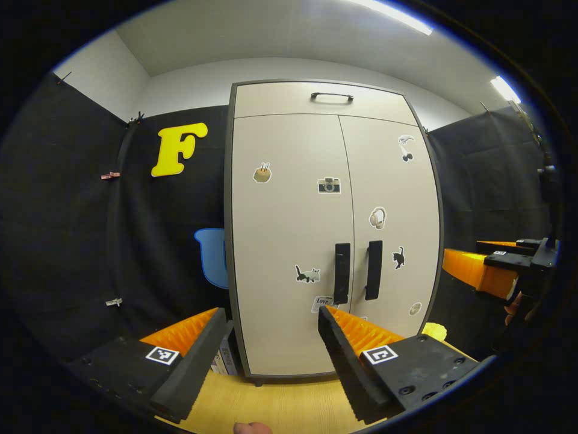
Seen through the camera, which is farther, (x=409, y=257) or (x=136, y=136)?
(x=136, y=136)

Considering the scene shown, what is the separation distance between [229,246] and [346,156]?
350 millimetres

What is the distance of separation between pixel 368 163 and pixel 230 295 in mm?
469

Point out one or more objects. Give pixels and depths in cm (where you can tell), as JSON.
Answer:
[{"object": "beige shoe cabinet", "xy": [333, 229], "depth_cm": 40.3}, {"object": "wooden floor", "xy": [279, 407]}]

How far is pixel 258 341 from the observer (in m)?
0.387

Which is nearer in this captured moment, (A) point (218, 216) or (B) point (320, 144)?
(B) point (320, 144)

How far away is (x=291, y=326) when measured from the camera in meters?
0.392

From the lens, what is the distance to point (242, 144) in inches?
15.99

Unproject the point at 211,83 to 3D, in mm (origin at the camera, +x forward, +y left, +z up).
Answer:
(858, 460, 960)

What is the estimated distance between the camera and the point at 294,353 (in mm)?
390

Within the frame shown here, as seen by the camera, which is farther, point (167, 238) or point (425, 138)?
point (167, 238)

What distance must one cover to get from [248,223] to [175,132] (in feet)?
2.600

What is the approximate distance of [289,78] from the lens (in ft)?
1.433

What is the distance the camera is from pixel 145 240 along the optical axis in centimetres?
70.7

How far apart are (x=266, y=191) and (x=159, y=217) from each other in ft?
2.074

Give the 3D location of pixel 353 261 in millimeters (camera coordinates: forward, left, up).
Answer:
(402, -145, -110)

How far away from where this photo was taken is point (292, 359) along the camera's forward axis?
38.9cm

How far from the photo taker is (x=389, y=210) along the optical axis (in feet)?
1.346
